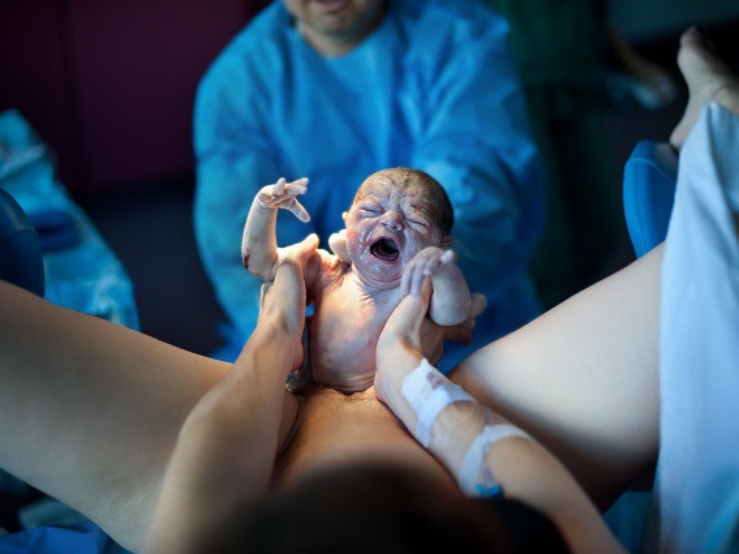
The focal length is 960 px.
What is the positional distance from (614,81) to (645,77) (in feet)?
0.23

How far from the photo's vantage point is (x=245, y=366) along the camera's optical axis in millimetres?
991

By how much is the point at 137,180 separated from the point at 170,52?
0.41 meters

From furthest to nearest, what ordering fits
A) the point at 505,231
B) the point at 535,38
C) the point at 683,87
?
1. the point at 683,87
2. the point at 535,38
3. the point at 505,231

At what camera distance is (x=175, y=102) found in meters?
2.88

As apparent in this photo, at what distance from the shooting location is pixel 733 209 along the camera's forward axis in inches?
38.6

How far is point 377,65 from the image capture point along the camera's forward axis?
1.75 metres

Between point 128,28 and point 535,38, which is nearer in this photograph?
point 535,38

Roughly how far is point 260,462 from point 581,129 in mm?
1537

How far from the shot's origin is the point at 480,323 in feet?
5.25

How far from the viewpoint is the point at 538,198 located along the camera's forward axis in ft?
5.78

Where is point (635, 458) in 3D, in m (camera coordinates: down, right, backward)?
(0.19, 0.28, -1.01)

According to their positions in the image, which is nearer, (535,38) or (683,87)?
(535,38)

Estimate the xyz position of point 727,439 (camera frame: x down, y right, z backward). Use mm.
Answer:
(148, 325, -873)

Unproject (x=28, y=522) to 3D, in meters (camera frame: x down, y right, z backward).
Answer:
(0.41, -0.57, -1.59)

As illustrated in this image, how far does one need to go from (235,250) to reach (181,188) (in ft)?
4.72

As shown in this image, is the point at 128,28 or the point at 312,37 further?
the point at 128,28

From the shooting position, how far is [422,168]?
164 centimetres

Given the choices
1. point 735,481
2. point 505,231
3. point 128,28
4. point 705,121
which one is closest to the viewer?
point 735,481

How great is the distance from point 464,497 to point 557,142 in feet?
5.00

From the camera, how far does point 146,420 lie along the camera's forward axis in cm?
94

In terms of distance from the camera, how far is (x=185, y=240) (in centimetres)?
281

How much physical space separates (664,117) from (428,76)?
5.56ft
